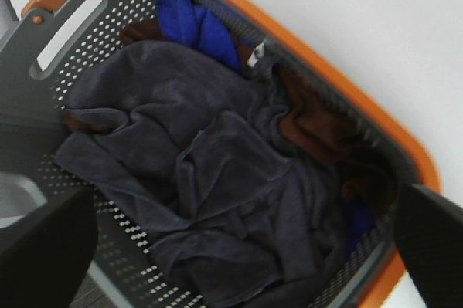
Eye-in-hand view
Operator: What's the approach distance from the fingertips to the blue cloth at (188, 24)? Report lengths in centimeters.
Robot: Approx. 32.4 cm.
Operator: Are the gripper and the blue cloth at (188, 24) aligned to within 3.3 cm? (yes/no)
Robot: No
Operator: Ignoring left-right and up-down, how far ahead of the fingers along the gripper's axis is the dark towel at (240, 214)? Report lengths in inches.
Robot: Approx. 9.7 in.
